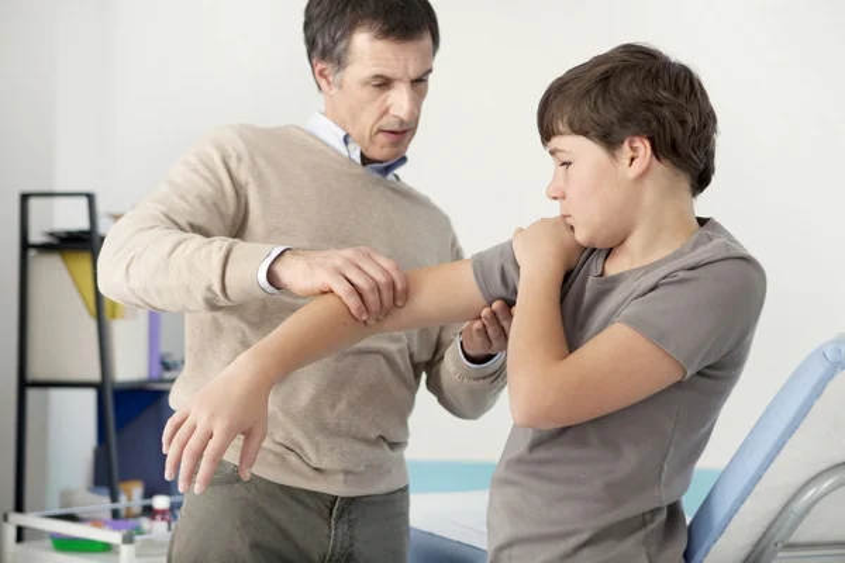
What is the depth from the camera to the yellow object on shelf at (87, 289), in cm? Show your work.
Edge pixels: (68, 250), (112, 320)
Physical size parallel to the image plane ≈ 24.4 cm
Size in pixels = √((112 − 68)² + (320 − 250)²) = 83 px
Focal length ≈ 1080 px
Depth = focal length × physical size ÷ size in pixels = 1080 × 24.4 ÷ 83 = 317.5 cm
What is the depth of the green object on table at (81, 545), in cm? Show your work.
Edge pixels: (51, 543), (111, 547)
Physical size parallel to the image plane ≈ 16.6 cm
Size in pixels = √((111 − 51)² + (547 − 543)²) = 60 px
Depth = focal length × physical size ÷ size in pixels = 1080 × 16.6 ÷ 60 = 298.8 cm
